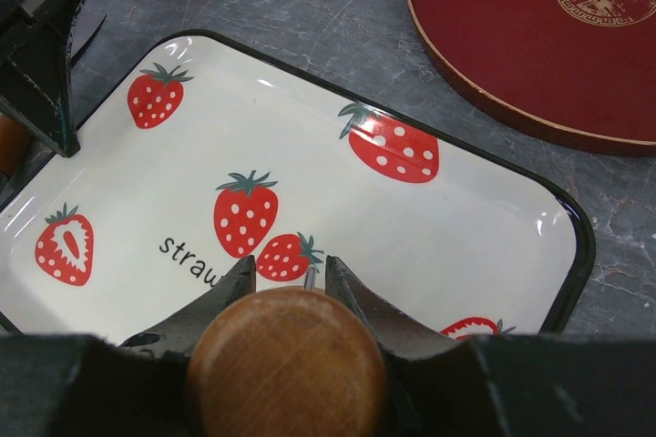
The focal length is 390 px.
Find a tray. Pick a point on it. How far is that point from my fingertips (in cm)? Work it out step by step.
Where the fingertips would meet: pixel (292, 265), depth ≈ 14.9 cm
Tray: pixel (250, 173), depth ≈ 28.7 cm
Forward = object depth - fingertip depth = 28.7 - 14.9 = 13.8 cm
Right of the fingertips ≈ -3.2 cm
Down from the fingertips ≈ -5.1 cm
Distance = sqrt(forward^2 + right^2 + down^2) = sqrt(13.8^2 + (-3.2)^2 + (-5.1)^2) = 15.1 cm
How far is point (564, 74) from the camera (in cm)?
27.6
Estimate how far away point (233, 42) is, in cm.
32.4
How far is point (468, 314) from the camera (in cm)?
22.8
